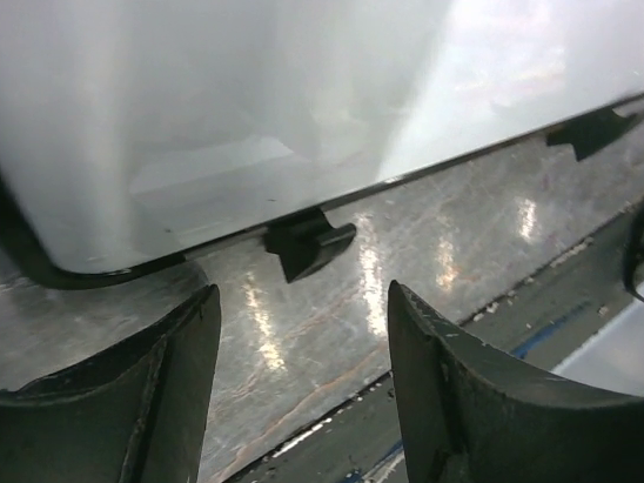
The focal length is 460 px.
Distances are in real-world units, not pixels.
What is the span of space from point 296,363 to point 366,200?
7.4 centimetres

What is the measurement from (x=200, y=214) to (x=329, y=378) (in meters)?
0.108

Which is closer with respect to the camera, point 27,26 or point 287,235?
point 27,26

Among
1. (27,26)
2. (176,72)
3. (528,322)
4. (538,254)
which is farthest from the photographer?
(528,322)

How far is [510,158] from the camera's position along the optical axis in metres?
0.216

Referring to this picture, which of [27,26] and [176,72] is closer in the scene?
[27,26]

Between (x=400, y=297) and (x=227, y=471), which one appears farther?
(x=227, y=471)

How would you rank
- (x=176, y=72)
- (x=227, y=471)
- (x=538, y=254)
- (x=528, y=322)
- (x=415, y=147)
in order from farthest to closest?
(x=528, y=322), (x=538, y=254), (x=227, y=471), (x=415, y=147), (x=176, y=72)

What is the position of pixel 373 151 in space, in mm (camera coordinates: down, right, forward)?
(-32, 18, 163)

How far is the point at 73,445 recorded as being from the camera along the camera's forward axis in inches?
2.17

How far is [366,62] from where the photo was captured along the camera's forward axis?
0.145m

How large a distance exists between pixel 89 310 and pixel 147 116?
59 mm

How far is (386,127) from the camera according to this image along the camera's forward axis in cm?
16.1

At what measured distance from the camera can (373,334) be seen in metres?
0.214

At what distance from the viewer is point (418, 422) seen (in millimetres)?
105

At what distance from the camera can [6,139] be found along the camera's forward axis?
10.1cm

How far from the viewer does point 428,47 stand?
153 mm

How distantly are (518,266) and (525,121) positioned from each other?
0.310 feet

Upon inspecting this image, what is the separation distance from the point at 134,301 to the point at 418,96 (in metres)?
0.116

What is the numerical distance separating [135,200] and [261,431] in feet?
0.400

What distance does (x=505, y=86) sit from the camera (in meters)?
0.183

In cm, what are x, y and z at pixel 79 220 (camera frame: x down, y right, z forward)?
(-0.5, -6.3, 11.8)

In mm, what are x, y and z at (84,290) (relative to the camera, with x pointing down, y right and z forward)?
(14, -67, 128)
